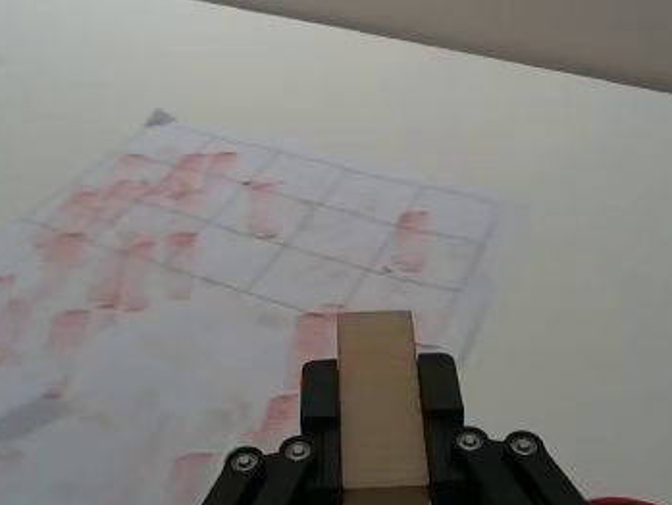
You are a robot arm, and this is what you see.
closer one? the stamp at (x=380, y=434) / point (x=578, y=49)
The stamp at (x=380, y=434)
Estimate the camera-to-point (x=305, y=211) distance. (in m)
0.349 m
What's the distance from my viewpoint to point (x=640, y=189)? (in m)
0.360 m
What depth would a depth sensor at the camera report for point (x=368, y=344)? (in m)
0.174 m
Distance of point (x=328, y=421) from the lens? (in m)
0.159 m
